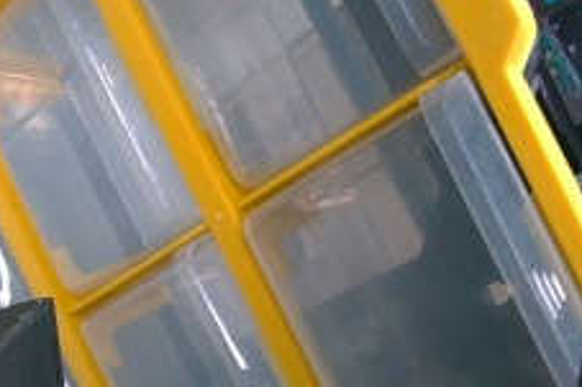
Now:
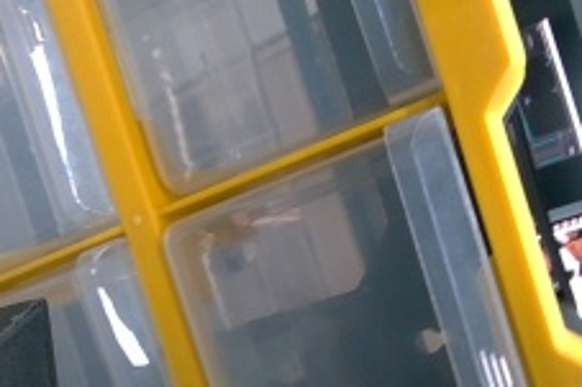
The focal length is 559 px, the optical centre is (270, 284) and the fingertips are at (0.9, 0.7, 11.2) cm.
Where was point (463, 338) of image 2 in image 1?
[514, 263]
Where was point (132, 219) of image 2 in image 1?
[214, 215]
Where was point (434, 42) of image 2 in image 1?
[450, 15]
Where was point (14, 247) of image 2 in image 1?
[109, 262]
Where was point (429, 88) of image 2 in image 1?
[453, 57]
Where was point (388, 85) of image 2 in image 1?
[416, 61]
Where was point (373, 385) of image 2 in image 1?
[449, 340]
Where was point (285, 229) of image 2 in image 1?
[346, 204]
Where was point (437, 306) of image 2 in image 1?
[487, 240]
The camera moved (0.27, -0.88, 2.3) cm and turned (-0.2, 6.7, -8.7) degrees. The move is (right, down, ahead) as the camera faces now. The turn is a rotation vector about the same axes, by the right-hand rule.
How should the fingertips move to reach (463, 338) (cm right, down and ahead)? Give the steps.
Match in image 1: (514, 263)
Lens distortion: small
With the camera's turn undone = (514, 263) rotated by (0.2, -6.7, 8.7) degrees = (440, 293)
Parallax in y = 293 - 338 = -45 px
Pixels from centre = 293 - 284 = 9 px
Depth = (focal length · move down - pixels from centre · move ahead) / parallax = (559 · (-0.88) - 9 · 2.3) / (-45) = (-491.92 - 20.7) / (-45) = -512.62 / (-45) = 11.4 cm
Right of the camera = (x - centre x) · depth / focal length = (463 - 270) · 11.4 / 559 = 3.9 cm
Down from the camera = (y - centre y) · depth / focal length = (338 - 284) · 11.4 / 559 = 1.1 cm
From the fingertips = (right, down, depth) - fingertips = (3.9, 1.1, 11.4) - (0.9, 0.7, 11.2) = (3.0, 0.4, 0.2) cm
Between the fingers? maybe
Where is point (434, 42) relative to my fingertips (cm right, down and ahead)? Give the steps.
Match in image 1: (450, 15)
Lens distortion: small, but there's too little parallax to triangulate reliably
Depth by eye ≈ 12.0 cm
Right of the camera = (x - centre x) · depth / focal length = (434 - 270) · 12.0 / 559 = 3.5 cm
Down from the camera = (y - centre y) · depth / focal length = (42 - 284) · 12.0 / 559 = -5.2 cm
From the fingertips = (right, down, depth) - fingertips = (3.5, -5.2, 12.0) - (0.9, 0.7, 11.2) = (2.6, -5.9, 0.8) cm
Between the fingers? no
